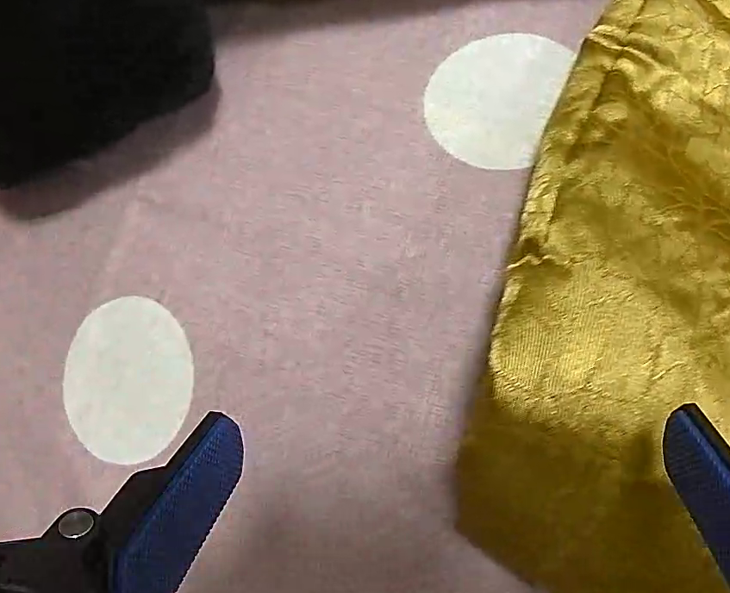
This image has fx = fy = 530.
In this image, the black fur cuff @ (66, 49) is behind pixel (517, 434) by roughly 1.8 inches.
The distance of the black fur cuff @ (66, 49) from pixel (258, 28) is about 3.8 inches.
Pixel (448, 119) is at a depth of 8.2 inches.
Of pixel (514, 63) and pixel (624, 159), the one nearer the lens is pixel (624, 159).
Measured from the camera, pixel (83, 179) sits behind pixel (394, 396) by 1.9 inches.
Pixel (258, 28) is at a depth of 9.2 inches.
